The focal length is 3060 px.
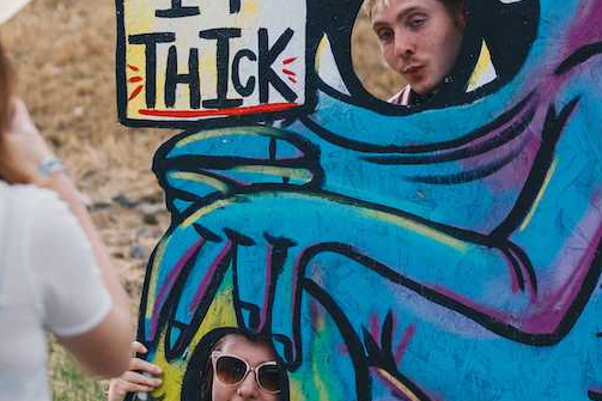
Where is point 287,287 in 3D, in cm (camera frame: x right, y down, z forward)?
(-3, 21, 728)

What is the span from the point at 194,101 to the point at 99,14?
1171 centimetres

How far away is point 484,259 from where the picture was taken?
7.12 m

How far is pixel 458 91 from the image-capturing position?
7251 mm

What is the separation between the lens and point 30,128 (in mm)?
4974

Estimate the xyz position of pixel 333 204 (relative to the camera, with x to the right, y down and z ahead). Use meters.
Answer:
(0.08, 0.01, 7.28)

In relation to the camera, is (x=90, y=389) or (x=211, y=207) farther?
(x=90, y=389)

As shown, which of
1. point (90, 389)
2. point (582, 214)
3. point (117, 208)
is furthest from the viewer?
point (117, 208)

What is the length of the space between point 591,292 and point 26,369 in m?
2.55

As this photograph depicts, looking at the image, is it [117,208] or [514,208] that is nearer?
[514,208]

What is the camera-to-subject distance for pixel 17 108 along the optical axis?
5009 millimetres

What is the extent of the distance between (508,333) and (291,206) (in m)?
0.63

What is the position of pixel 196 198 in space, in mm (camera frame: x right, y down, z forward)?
(-253, -6, 7444)

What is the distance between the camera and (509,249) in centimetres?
711

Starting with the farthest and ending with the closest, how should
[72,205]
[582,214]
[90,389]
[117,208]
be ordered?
1. [117,208]
2. [90,389]
3. [582,214]
4. [72,205]

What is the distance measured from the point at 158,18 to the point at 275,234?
621mm

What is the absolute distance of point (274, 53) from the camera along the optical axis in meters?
7.43

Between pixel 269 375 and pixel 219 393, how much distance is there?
14cm

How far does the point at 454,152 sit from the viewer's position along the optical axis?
717 cm

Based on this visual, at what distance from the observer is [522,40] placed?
7.19 meters

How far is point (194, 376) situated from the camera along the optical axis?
24.1 feet

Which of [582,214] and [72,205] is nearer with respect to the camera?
[72,205]

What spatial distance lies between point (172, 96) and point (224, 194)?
0.29 metres
